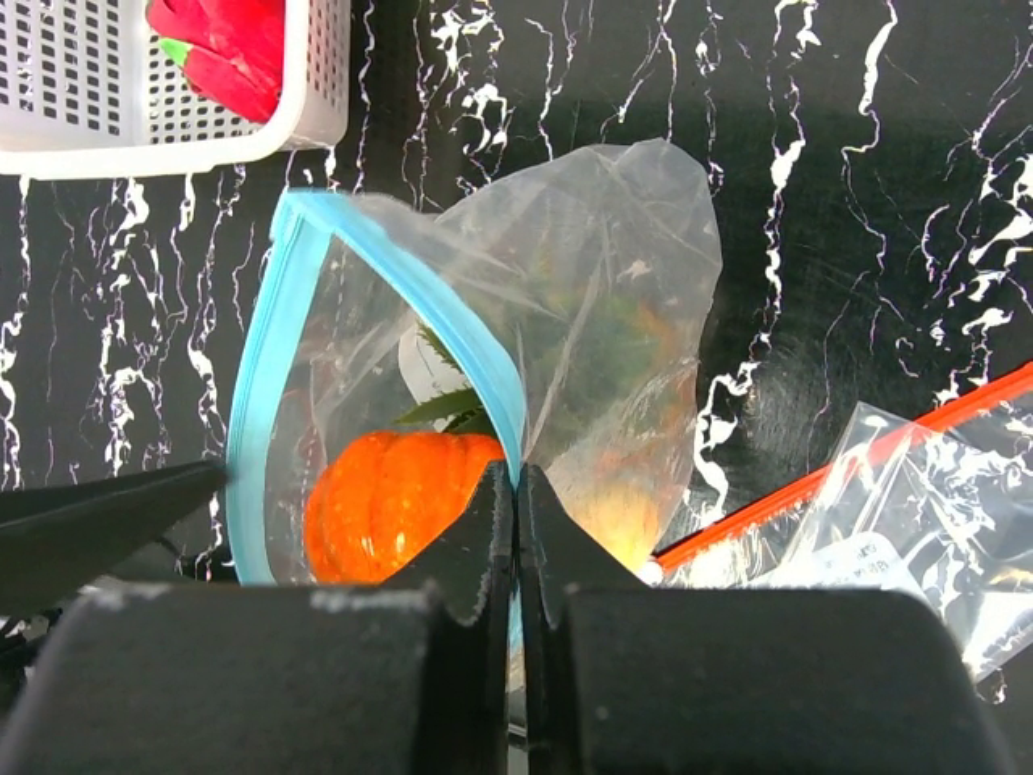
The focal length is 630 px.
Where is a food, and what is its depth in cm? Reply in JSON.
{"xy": [396, 488], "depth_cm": 19.2}
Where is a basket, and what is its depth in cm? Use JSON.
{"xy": [94, 104], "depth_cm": 46.4}
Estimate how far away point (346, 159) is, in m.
0.443
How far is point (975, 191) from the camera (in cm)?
33.0
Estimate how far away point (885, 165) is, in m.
0.342
